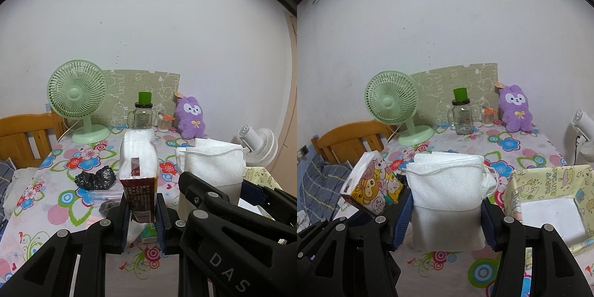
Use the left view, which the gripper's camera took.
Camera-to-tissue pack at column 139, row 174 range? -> Around 7.7 cm.
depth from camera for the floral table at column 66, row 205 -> Around 26.5 cm.
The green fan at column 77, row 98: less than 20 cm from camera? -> No.
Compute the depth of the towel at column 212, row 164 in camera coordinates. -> Around 11.0 cm.
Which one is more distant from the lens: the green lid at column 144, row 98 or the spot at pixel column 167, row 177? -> The green lid at column 144, row 98.
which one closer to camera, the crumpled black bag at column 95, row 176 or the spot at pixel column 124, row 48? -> The crumpled black bag at column 95, row 176.
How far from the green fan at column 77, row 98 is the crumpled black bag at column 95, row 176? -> Around 26.3 cm.
